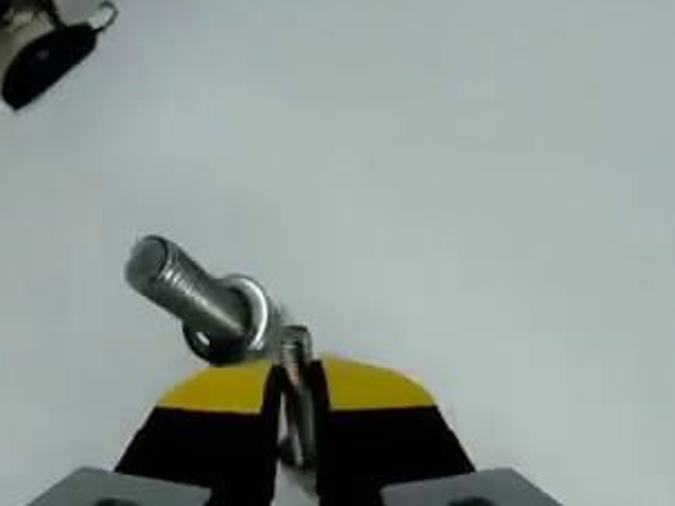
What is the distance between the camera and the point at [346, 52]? approx. 255mm
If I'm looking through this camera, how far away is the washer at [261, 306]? approx. 174mm
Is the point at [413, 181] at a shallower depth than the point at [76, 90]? yes
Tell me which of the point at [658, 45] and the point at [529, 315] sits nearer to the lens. the point at [529, 315]
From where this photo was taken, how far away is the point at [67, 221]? approx. 257mm
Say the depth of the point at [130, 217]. approx. 242mm
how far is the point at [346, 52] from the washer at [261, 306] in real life approx. 162mm
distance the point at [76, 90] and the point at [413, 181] approx. 301mm
